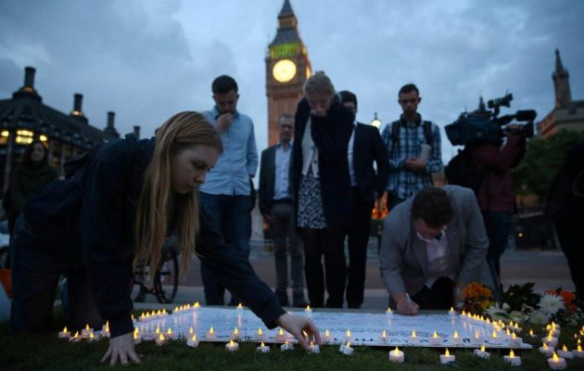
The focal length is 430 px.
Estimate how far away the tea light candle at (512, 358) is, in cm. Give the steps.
Edges: (508, 352), (521, 365)
True size ≈ 7.6 cm
Apparent size = √((521 − 508)² + (365 − 352)²) = 18 px
Distance = focal length × true size / apparent size = 430 × 7.6 / 18 = 181.6 cm
